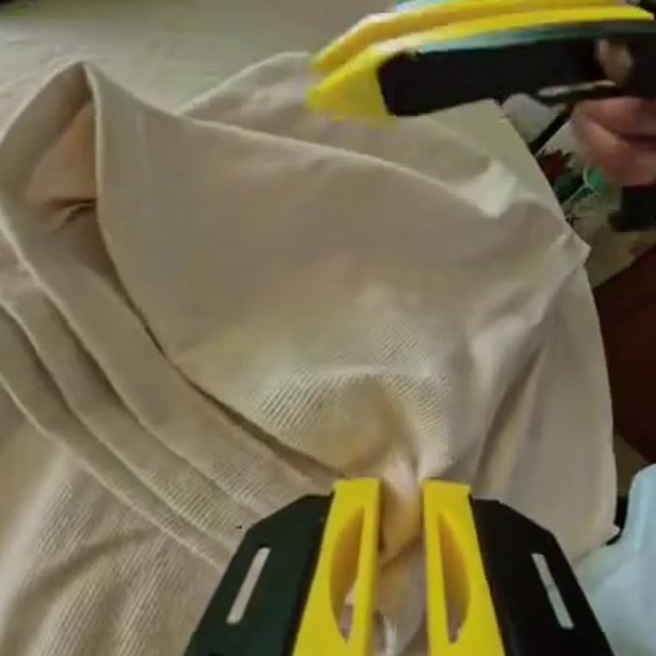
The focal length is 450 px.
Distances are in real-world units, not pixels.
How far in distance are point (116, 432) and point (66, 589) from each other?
56mm

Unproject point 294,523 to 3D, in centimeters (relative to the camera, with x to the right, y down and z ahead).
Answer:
(-0.9, 4.4, 9.9)

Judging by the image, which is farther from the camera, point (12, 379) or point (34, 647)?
point (12, 379)

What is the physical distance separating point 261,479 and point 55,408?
80 millimetres

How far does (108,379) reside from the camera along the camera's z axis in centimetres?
16.1

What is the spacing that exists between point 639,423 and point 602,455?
5.138 ft

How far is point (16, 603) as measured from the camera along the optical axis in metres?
0.108

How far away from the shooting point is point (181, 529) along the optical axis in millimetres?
140

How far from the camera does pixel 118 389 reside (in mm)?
159

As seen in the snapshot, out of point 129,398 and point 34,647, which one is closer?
point 34,647

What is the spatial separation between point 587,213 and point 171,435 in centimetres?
104.1

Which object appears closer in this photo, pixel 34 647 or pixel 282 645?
pixel 282 645

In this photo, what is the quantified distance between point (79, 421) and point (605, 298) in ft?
4.384

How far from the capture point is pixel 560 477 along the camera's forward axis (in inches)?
8.22

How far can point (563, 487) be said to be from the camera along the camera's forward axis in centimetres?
20.7

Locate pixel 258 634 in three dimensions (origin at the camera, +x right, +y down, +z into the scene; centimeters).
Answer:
(-1.4, 5.2, 6.8)

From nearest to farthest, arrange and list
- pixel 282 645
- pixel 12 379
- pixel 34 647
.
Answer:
pixel 282 645 → pixel 34 647 → pixel 12 379

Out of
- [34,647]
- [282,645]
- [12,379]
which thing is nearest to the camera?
[282,645]

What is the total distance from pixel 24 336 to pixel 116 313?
1.45 inches

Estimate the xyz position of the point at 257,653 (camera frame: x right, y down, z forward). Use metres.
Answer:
(-0.014, 0.054, 0.064)

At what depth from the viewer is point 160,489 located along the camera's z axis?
14.4 cm

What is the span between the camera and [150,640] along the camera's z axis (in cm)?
11.6

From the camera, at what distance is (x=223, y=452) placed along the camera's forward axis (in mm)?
161
